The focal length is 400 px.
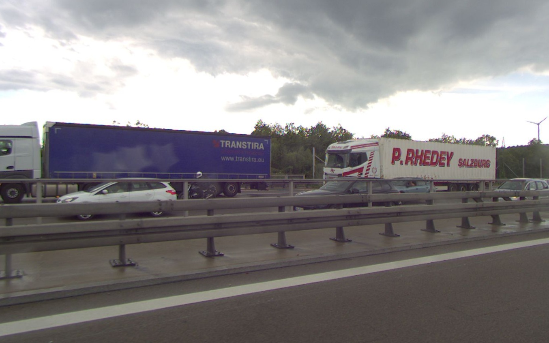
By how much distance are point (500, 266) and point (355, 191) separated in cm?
264

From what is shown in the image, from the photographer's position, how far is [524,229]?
9.33 meters

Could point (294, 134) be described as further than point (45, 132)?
Yes

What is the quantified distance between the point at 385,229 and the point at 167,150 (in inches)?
691

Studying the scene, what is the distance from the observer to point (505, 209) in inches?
486

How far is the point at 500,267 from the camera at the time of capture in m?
5.90

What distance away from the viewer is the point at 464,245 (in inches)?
293

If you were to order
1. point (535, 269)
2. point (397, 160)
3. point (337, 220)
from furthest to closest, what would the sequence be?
point (397, 160)
point (337, 220)
point (535, 269)

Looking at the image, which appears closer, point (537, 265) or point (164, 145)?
point (537, 265)

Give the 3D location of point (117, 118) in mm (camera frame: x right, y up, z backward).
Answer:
(-25524, 8194, -63703)

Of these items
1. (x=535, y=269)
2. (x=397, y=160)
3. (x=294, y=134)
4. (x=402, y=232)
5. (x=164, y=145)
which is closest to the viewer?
(x=535, y=269)

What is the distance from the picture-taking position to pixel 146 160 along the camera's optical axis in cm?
2266

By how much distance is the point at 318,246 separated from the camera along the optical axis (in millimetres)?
6863

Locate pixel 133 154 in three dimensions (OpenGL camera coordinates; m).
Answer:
(-8.01, 0.92, -22.28)

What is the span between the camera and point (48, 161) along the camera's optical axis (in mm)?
20516

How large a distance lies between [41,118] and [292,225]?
18109mm

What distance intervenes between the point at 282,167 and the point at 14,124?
2876 centimetres

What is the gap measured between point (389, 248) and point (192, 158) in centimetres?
1866

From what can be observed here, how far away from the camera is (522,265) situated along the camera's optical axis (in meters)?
6.05

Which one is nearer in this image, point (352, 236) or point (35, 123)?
point (352, 236)

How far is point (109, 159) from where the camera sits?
21.6m

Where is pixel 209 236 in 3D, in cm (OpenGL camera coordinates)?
(-110, -105, -667)

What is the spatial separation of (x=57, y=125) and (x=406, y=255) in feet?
63.2
